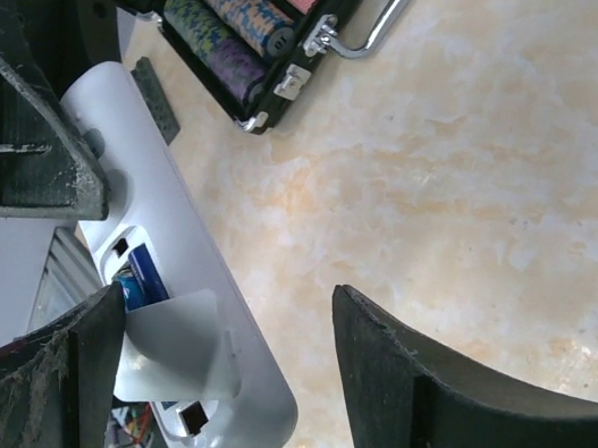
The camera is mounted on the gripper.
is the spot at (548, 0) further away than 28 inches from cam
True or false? False.
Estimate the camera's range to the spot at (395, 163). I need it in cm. 37.5
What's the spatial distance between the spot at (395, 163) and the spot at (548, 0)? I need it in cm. 13.6
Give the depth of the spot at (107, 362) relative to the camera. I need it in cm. 11.9
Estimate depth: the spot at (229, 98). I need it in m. 0.440
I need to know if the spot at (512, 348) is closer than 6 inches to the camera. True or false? False.
